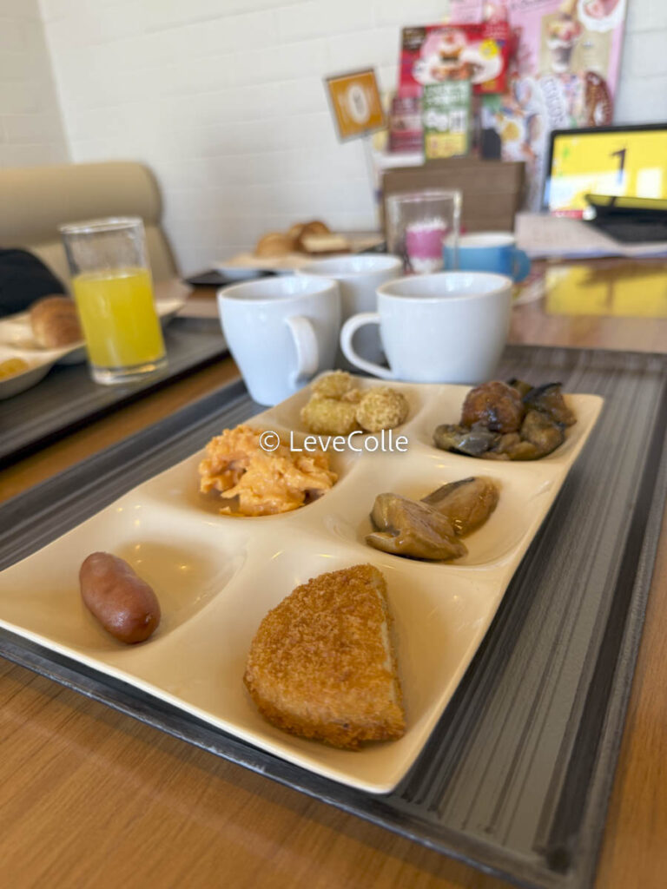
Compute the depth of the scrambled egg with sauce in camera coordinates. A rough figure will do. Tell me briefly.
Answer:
Approximately 17 inches.
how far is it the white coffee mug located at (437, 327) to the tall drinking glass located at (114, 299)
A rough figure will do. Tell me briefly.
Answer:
Close to 10 inches.
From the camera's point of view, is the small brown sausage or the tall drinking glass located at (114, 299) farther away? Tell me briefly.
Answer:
I'd go with the tall drinking glass.
